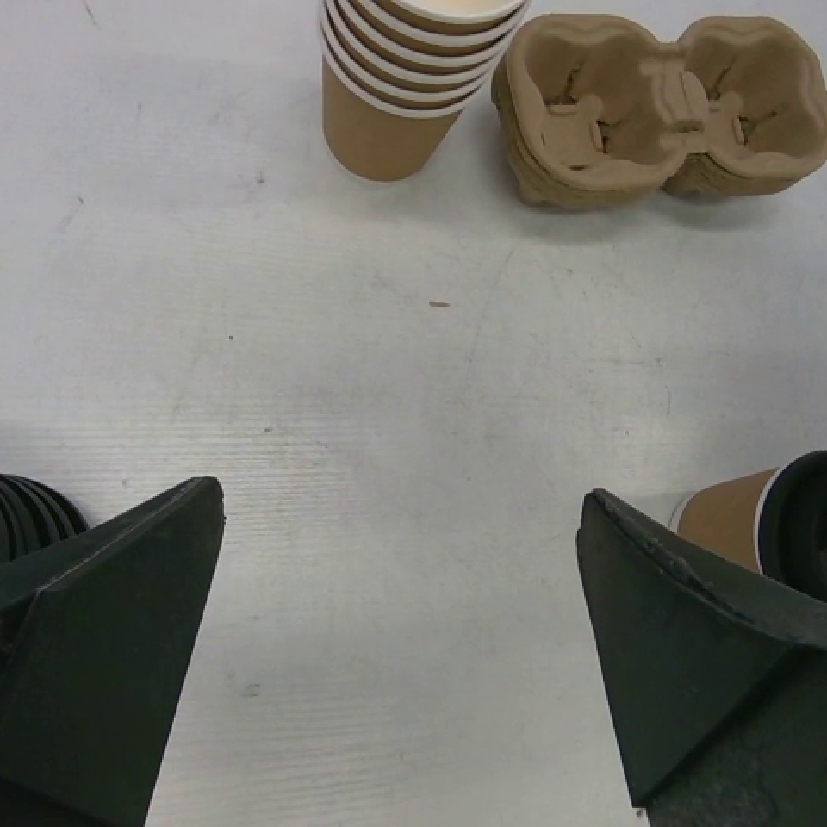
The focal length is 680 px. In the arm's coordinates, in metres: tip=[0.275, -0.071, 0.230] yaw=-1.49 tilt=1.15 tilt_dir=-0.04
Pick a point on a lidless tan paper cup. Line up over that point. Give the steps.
Lidless tan paper cup: pixel (383, 145)
Going straight down, the gripper lands at: (307, 550)
Gap right in the picture ≈ 0.024 m
Gap up in the picture ≈ 0.207 m
Picture right, in the arm's axes = (cos(yaw), sin(yaw)) = (cos(-1.49), sin(-1.49)) = (0.081, -0.997)
Picture up, in the arm's axes = (-sin(yaw), cos(yaw)) = (0.997, 0.081)
Move = gap right × picture right + gap up × picture up = 0.024 × (0.081, -0.997) + 0.207 × (0.997, 0.081) = (0.208, -0.007) m
Target = tip + move = (0.275, -0.071) + (0.208, -0.007) = (0.483, -0.078) m
Length of the move = √(0.208² + (-0.007)²) = 0.208 m
Already lined up (within 0.02 m)? 0.208 ≥ 0.02, so no
